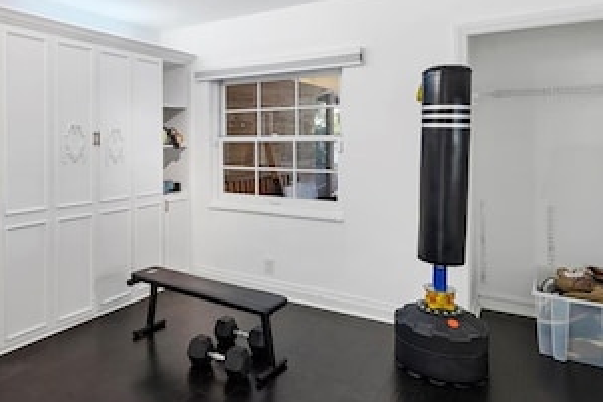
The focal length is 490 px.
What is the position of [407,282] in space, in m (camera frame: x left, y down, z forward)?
(-0.75, 0.62, 4.10)

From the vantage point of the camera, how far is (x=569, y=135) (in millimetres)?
4208

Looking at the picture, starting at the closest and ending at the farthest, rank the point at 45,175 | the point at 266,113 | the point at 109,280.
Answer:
the point at 45,175
the point at 109,280
the point at 266,113

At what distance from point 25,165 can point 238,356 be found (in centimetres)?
193

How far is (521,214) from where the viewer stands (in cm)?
441

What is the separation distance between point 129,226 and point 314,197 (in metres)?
1.68

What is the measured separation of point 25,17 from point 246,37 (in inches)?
81.2

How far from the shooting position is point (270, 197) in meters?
4.73

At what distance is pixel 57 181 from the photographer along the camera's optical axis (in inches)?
132

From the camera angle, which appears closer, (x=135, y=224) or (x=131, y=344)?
(x=131, y=344)

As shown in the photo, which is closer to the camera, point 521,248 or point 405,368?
point 405,368

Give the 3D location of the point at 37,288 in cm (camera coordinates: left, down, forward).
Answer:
(192, 63, 326)

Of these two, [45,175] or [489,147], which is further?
[489,147]

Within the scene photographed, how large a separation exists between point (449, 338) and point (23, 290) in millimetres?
2761

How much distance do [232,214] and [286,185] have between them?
602 millimetres

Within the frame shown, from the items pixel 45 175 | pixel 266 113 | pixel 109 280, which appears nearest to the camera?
pixel 45 175

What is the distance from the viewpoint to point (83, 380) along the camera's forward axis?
2.82 metres

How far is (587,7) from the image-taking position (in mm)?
3479

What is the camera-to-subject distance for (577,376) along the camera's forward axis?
3469 millimetres

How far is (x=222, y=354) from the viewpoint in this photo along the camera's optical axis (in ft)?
10.6

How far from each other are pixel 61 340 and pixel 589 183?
408 centimetres

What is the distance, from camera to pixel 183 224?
4.81m

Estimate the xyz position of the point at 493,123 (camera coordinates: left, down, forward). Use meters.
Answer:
(-1.49, -0.65, 4.40)
